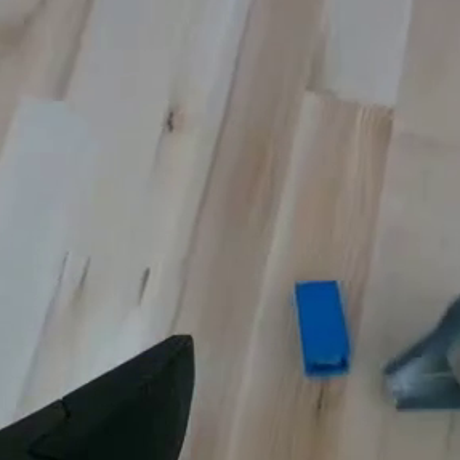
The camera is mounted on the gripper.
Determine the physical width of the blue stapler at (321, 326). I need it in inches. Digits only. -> 0.7
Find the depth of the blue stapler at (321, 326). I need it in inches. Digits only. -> 7.8
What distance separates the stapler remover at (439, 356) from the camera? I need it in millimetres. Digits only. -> 204
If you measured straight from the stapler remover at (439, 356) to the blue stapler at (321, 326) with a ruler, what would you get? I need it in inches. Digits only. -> 1.9
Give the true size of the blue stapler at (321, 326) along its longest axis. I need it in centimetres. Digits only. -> 3.8
